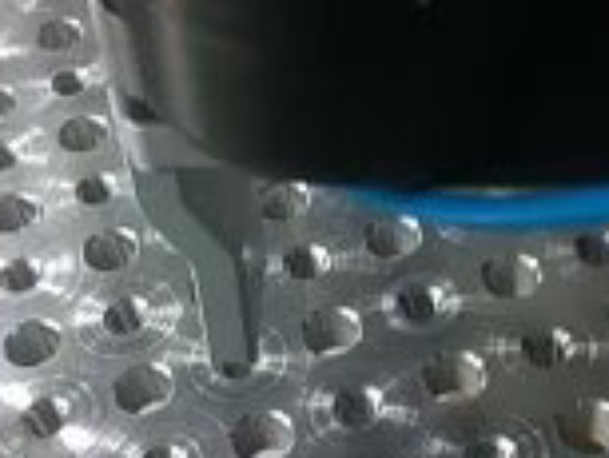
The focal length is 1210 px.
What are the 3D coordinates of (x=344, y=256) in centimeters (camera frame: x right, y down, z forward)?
(0.6, 0.4, 18.7)

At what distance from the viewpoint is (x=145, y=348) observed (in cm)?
18.2

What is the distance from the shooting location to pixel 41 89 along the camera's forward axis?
0.223 metres

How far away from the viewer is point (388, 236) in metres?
0.190

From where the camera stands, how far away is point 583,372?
16.7cm

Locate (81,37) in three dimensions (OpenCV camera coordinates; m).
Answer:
(-0.042, -0.036, 0.232)

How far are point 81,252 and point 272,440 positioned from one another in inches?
1.91

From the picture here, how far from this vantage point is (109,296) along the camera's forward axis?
0.621 feet

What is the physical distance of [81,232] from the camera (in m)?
0.199

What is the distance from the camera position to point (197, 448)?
0.168 meters

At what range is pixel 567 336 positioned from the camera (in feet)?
0.563

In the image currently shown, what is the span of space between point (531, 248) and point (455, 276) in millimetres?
12

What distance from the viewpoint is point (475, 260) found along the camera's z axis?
0.183 m

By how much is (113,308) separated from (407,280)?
0.046 metres

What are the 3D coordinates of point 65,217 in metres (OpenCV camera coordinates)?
(-0.039, -0.002, 0.202)
